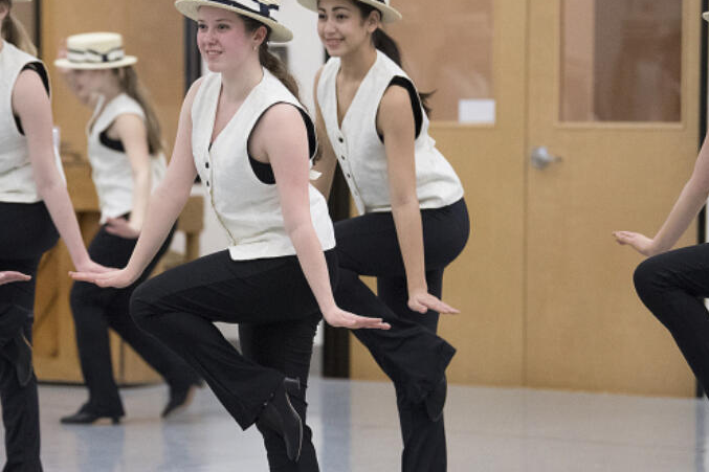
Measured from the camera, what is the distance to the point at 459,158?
50.4 feet

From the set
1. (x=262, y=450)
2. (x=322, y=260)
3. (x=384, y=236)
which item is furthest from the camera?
(x=262, y=450)

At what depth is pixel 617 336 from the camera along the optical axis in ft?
48.8

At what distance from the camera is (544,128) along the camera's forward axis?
49.5 ft

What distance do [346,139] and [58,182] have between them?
3.22 feet

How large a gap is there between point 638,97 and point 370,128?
641cm

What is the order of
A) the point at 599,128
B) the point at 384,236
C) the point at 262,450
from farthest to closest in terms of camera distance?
the point at 599,128 → the point at 262,450 → the point at 384,236

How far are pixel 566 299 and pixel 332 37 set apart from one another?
658 cm

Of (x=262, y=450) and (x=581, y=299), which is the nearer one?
(x=262, y=450)

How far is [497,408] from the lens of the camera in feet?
46.0

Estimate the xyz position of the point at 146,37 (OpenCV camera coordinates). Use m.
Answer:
(-1.03, -0.98, 16.19)

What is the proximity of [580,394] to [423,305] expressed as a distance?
673cm

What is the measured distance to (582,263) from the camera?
49.0 ft

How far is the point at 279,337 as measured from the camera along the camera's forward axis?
7568 millimetres

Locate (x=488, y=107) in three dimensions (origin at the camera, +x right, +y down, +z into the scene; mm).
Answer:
(621, -597, 15253)

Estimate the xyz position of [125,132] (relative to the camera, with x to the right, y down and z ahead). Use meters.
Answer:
(-0.90, -0.41, 12.89)

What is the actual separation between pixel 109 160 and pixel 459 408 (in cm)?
194

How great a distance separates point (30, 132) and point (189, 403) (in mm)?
4629

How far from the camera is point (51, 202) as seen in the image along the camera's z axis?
30.1 feet

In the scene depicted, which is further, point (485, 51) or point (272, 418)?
point (485, 51)

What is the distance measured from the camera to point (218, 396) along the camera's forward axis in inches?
290

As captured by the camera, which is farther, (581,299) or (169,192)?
(581,299)

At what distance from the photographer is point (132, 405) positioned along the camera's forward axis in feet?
46.4
